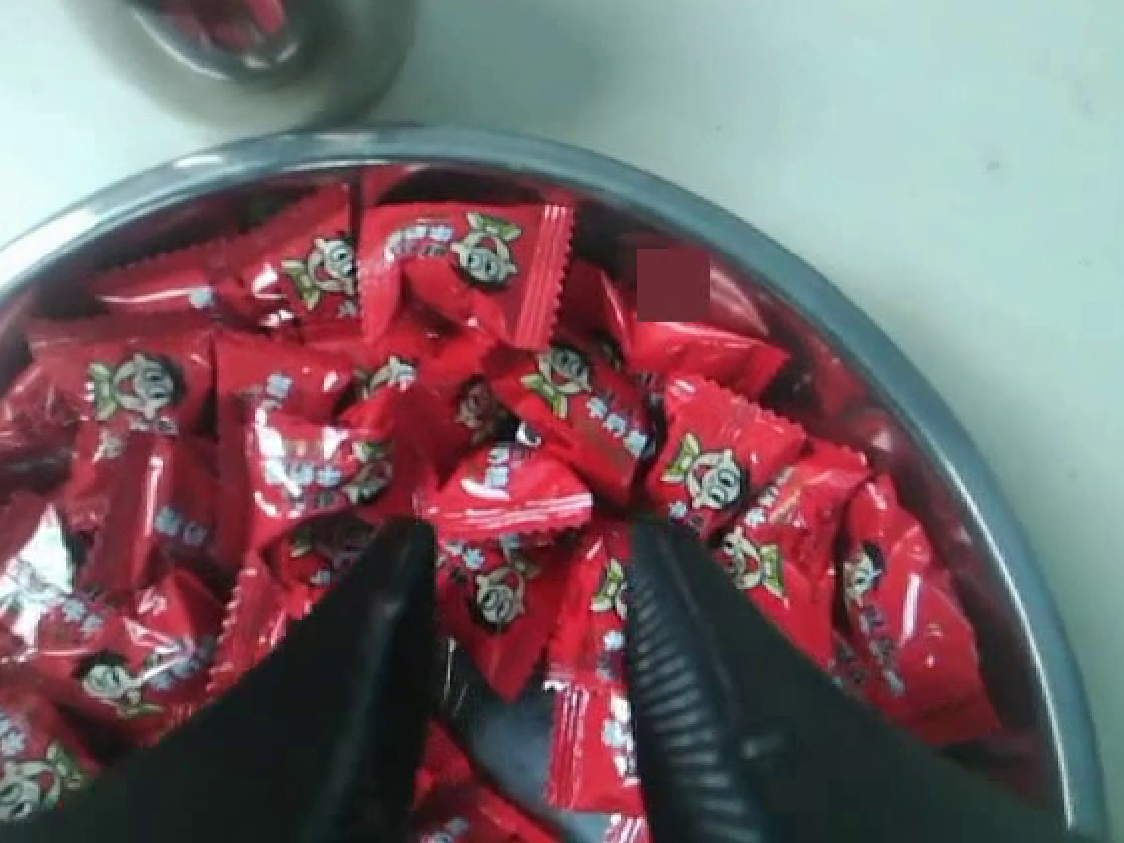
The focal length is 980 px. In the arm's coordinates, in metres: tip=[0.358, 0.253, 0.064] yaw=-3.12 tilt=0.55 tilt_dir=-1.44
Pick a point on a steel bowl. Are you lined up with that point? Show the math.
Steel bowl: pixel (856, 390)
Spot straight below the gripper: (550, 557)
Error right in the picture ~ 0.055 m
Error up in the picture ~ 0.031 m
Picture right, in the arm's axes = (cos(yaw), sin(yaw)) = (cos(-3.12), sin(-3.12)) = (-1.000, -0.022)
Picture up, in the arm's axes = (-sin(yaw), cos(yaw)) = (0.022, -1.000)
Move = error right * picture right + error up * picture up = 0.055 * (-1.000, -0.022) + 0.031 * (0.022, -1.000) = (-0.054, -0.032) m
Goal = tip + move = (0.358, 0.253) + (-0.054, -0.032) = (0.304, 0.221) m
Length of the move = sqrt((-0.054)**2 + (-0.032)**2) = 0.063 m
Lined up (within 0.02 m)? 0.063 >= 0.02, so no
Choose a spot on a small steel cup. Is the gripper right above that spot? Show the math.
Small steel cup: pixel (291, 2)
Spot straight below the gripper: (550, 557)
Error right in the picture ~ -0.047 m
Error up in the picture ~ 0.097 m
Picture right, in the arm's axes = (cos(yaw), sin(yaw)) = (cos(-3.12), sin(-3.12)) = (-1.000, -0.022)
Picture up, in the arm's axes = (-sin(yaw), cos(yaw)) = (0.022, -1.000)
Move = error right * picture right + error up * picture up = -0.047 * (-1.000, -0.022) + 0.097 * (0.022, -1.000) = (0.049, -0.096) m
Goal = tip + move = (0.358, 0.253) + (0.049, -0.096) = (0.407, 0.157) m
Length of the move = sqrt(0.049**2 + (-0.096)**2) = 0.108 m
Lined up (within 0.02 m)? 0.108 >= 0.02, so no
